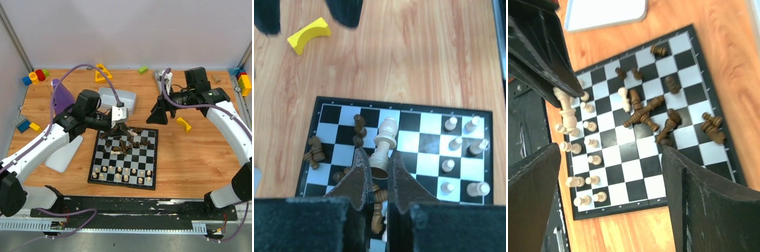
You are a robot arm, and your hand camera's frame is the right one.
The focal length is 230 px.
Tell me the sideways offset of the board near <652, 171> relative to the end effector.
57 millimeters to the right.
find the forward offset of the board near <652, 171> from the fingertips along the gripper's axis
About 92 millimeters.
